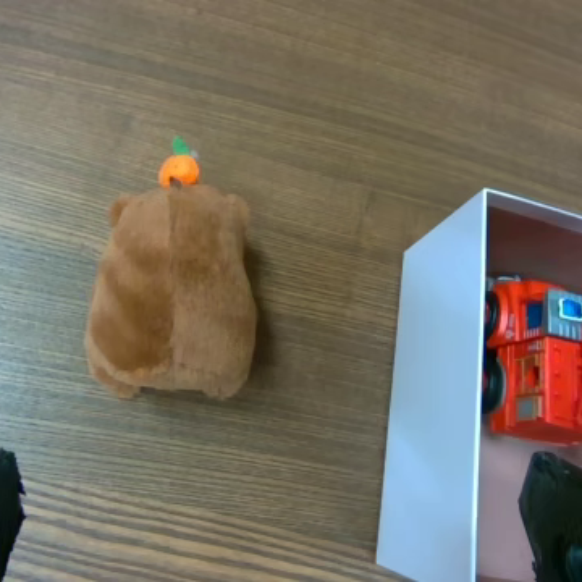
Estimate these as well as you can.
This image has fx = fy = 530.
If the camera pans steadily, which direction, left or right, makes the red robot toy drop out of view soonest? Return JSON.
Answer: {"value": "left"}
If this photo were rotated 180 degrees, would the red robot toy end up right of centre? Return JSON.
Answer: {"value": "no"}
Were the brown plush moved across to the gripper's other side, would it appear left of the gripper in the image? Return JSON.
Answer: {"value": "no"}
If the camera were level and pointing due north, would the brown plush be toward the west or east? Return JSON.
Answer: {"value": "west"}
